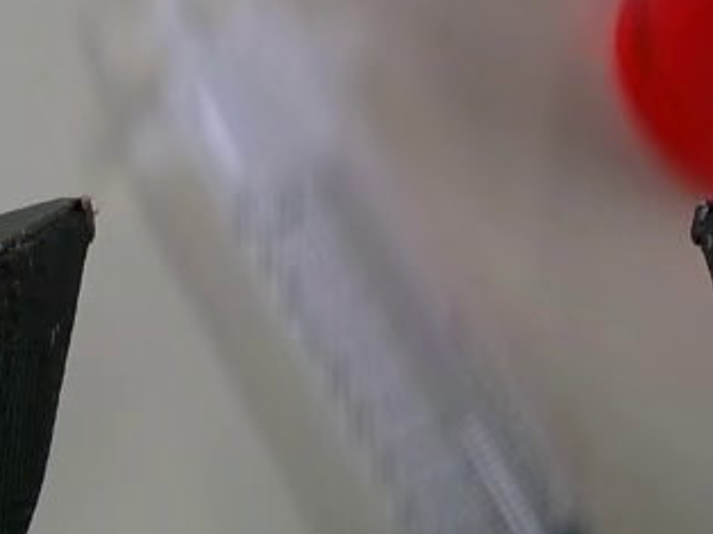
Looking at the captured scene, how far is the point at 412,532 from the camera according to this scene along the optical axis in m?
0.174

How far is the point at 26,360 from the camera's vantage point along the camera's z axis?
0.079 metres

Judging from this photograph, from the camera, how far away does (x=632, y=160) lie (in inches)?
8.66

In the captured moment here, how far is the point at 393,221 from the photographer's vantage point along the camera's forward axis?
0.179m

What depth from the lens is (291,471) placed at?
0.184m

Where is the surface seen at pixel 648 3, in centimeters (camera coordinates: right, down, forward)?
(7.1, -6.4, 21.4)

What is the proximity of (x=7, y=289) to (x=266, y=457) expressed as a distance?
114mm

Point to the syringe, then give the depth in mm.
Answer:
[350,376], 175 mm

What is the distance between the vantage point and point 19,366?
0.078 meters

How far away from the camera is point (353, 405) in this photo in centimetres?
17.6

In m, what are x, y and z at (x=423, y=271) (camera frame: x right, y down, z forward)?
(0.013, 0.001, 0.178)

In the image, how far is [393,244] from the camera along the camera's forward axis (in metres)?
0.177
